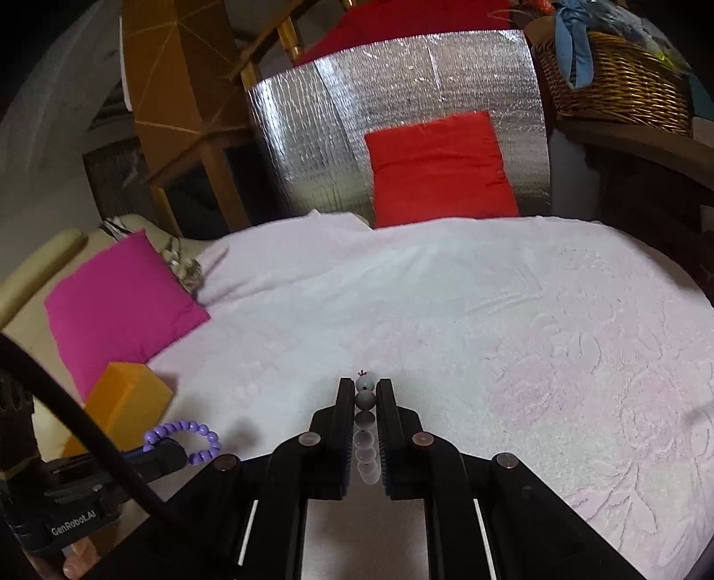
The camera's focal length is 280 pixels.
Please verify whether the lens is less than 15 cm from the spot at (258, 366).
no

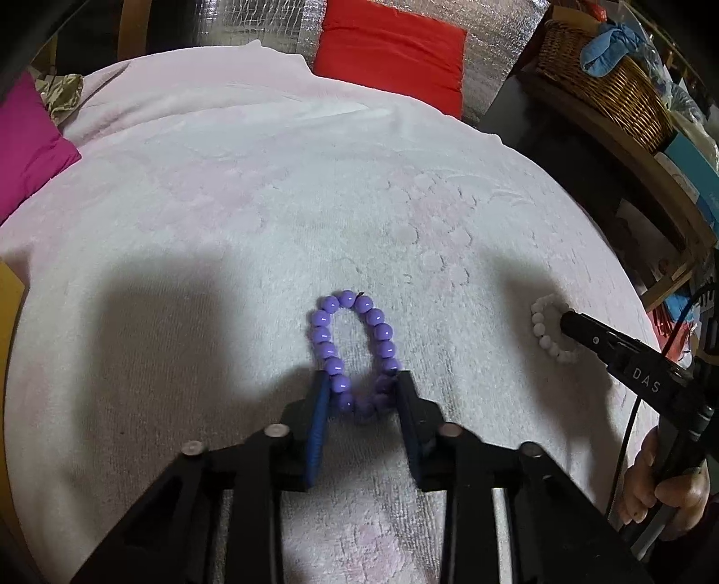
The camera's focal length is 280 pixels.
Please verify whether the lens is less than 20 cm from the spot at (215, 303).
yes

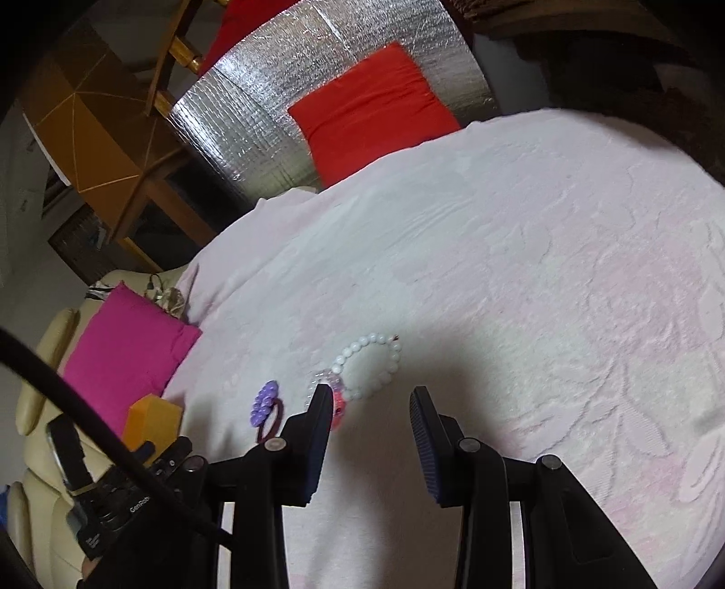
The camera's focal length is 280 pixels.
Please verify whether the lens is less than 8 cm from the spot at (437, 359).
no

